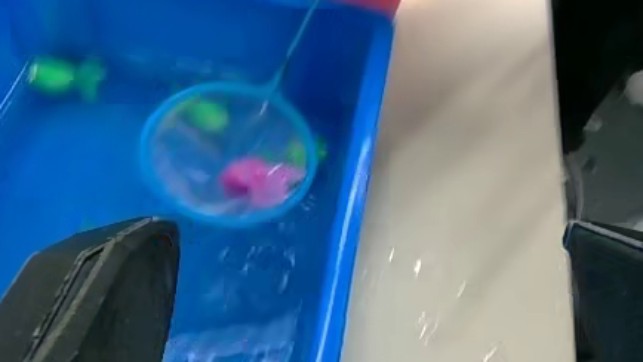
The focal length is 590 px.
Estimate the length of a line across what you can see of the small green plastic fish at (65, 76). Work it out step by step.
Physical size: about 2.0 cm
Edges: (62, 96), (68, 60)
Size in pixels = sqrt((68 - 62)^2 + (96 - 60)^2) = 36 px
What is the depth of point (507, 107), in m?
0.390
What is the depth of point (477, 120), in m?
0.379
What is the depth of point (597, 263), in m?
0.091
